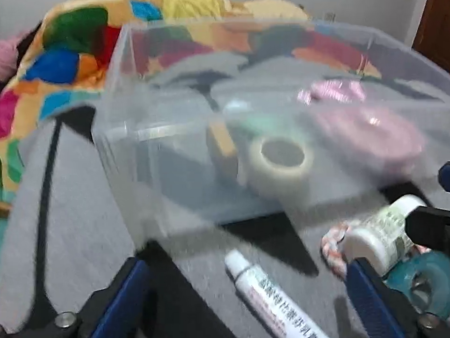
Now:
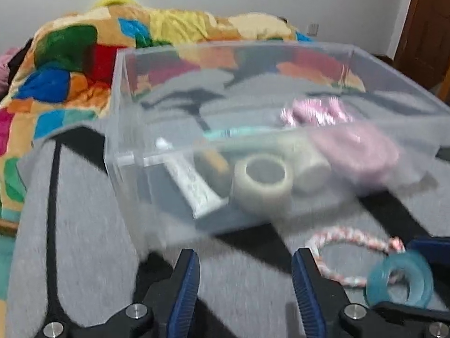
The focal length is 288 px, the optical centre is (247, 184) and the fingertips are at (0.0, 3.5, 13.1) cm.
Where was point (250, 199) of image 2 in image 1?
[264, 183]
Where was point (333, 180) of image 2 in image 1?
[353, 168]
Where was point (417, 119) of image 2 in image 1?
[442, 107]
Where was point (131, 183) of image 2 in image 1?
[125, 161]
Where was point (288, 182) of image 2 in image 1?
[307, 167]
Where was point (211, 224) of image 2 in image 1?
[217, 212]
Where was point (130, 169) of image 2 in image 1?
[123, 145]
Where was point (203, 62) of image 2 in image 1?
[216, 44]
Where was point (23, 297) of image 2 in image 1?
[10, 285]
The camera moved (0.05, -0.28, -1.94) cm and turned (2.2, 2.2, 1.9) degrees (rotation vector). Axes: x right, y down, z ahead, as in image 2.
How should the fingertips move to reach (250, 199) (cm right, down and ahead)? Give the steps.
Same point in image 1: (264, 183)
Lens distortion: small
With the camera's turn undone = (264, 183) rotated by (-2.2, -2.2, -1.9) degrees = (253, 194)
Parallax in y = 194 − 199 = -5 px, too small to triangulate
Depth by eye ≈ 16.4 cm
Right of the camera = (x − centre x) × depth ÷ focal length = (250 − 247) × 16.4 ÷ 288 = 0.2 cm
Down from the camera = (y − centre y) × depth ÷ focal length = (199 − 184) × 16.4 ÷ 288 = 0.9 cm
Offset = (right, down, depth) − fingertips = (0.2, 0.9, 16.4) − (0.0, 3.5, 13.1) = (0.2, -2.6, 3.3) cm
If I closed now, would that point be between the fingertips? no
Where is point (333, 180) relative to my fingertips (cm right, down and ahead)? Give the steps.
Same point in image 1: (353, 168)
Lens distortion: small
With the camera's turn undone = (353, 168) rotated by (-2.2, -2.2, -1.9) degrees = (340, 176)
Parallax in x = 340 − 333 = 7 px, too small to triangulate
Depth by eye ≈ 18.3 cm
Right of the camera ≈ 5.7 cm
Down from the camera ≈ -0.3 cm
Offset = (right, down, depth) − fingertips = (5.7, -0.3, 18.3) − (0.0, 3.5, 13.1) = (5.7, -3.8, 5.2) cm
If I closed now, would that point be between the fingertips? no
